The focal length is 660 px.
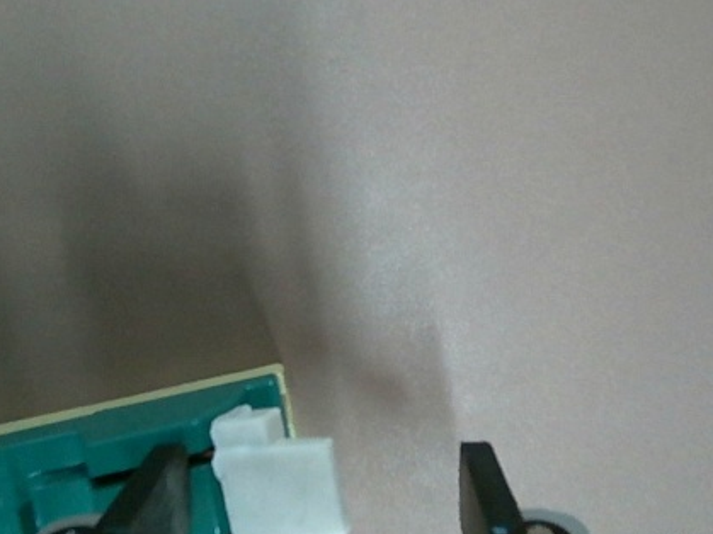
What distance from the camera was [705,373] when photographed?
8.68 inches

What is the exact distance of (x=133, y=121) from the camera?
7.92 inches

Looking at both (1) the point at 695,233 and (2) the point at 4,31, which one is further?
(1) the point at 695,233

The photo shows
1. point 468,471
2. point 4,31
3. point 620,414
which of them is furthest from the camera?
point 620,414

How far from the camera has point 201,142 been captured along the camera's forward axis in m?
0.203

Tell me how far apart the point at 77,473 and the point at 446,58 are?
0.531 feet

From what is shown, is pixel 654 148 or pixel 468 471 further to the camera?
pixel 654 148

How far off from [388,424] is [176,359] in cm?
6.9

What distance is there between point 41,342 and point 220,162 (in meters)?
0.076

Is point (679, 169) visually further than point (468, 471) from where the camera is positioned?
Yes

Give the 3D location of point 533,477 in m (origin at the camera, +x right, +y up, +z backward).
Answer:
(0.057, -0.068, -0.215)

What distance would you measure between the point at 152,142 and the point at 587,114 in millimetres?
141

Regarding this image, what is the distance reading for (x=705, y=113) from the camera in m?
0.220

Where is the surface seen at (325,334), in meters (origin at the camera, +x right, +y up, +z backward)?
(-0.010, -0.021, -0.207)

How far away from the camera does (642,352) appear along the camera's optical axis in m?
0.218

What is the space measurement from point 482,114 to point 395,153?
32 millimetres

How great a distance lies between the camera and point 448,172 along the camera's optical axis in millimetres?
211

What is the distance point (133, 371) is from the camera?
0.201 m

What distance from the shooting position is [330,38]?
0.207 m

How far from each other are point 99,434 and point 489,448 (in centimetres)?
9.4

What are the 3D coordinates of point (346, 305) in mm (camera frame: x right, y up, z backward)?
(-3, -12, -208)

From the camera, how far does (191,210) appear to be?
20.3cm

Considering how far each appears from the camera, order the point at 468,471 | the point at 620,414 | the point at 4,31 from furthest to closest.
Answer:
the point at 620,414
the point at 4,31
the point at 468,471
